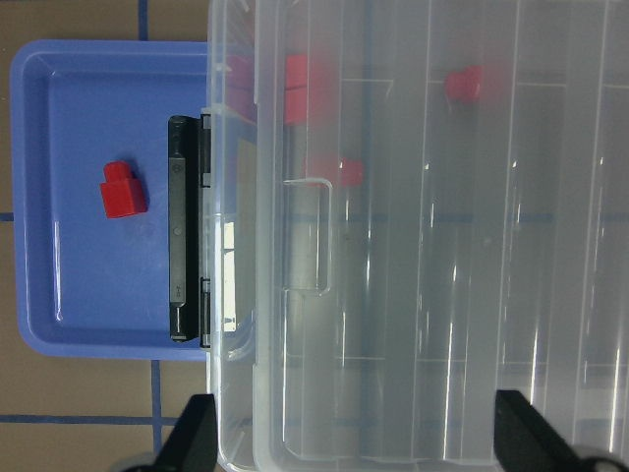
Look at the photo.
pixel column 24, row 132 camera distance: 0.475 m.
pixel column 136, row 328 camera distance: 0.514 m.
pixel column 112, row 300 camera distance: 0.512 m.
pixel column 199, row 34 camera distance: 0.483 m.
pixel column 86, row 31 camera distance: 0.484 m.
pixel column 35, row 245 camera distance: 0.494 m.
